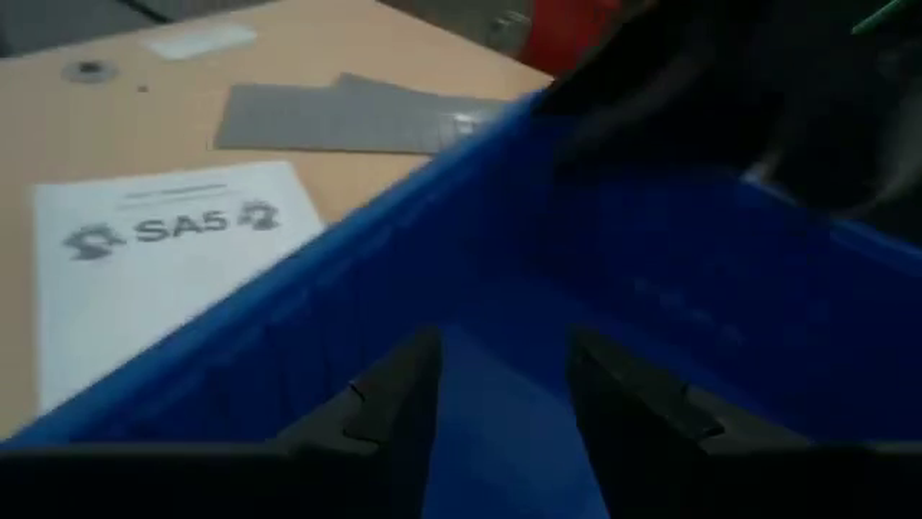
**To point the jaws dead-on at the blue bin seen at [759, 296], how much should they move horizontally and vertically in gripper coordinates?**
Go 229 millimetres right and 98 millimetres down.

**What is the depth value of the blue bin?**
Close to 376 millimetres.

